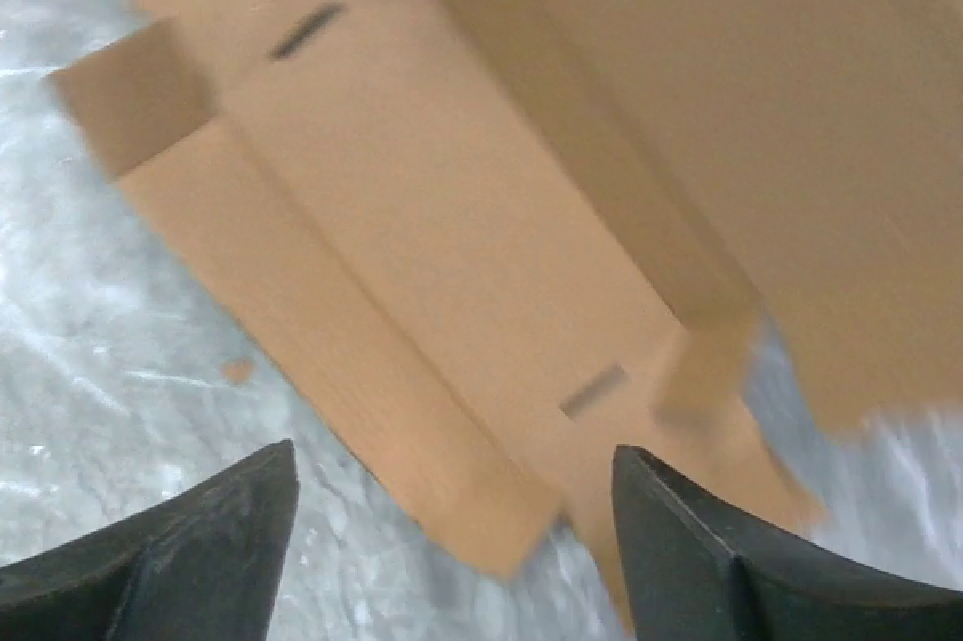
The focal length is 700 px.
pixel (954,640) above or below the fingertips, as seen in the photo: below
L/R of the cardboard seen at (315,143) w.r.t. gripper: left
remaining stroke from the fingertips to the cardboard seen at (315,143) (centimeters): 16
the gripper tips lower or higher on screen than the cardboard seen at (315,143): lower
